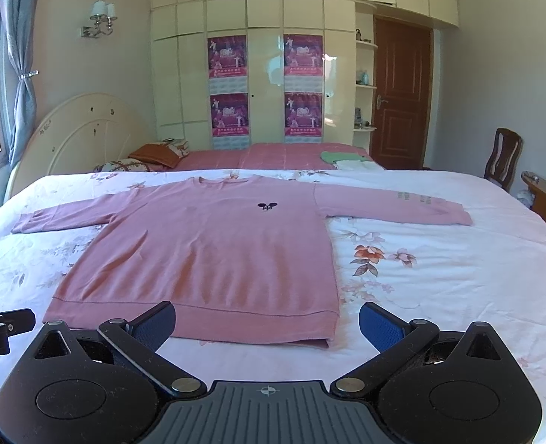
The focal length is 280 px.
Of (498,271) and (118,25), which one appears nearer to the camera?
(498,271)

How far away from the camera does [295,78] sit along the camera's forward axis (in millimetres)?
2519

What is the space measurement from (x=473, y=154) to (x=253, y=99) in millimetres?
2407

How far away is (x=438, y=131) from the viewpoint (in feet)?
9.968

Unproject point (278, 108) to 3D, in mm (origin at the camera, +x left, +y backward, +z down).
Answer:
(-54, -2662, -1146)

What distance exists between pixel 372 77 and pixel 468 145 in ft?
4.408

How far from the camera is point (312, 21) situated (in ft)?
7.255

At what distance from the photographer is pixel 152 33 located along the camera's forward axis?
2.180 meters

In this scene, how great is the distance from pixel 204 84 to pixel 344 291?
2.727 metres

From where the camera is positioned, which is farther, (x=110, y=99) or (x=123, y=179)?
(x=110, y=99)

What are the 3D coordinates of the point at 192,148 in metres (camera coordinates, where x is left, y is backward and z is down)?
(0.843, -2.813, -0.789)

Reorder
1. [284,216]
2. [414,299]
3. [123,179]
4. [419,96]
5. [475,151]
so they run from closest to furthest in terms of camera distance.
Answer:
[414,299], [284,216], [123,179], [475,151], [419,96]

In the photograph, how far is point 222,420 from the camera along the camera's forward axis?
45 millimetres

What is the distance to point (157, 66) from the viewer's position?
2368 millimetres

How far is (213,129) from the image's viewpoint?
107.81 inches

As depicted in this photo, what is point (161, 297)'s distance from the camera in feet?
1.145

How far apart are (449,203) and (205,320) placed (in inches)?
23.81

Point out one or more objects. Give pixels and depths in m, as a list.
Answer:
- green folded cloth (338,157): 1.862 m
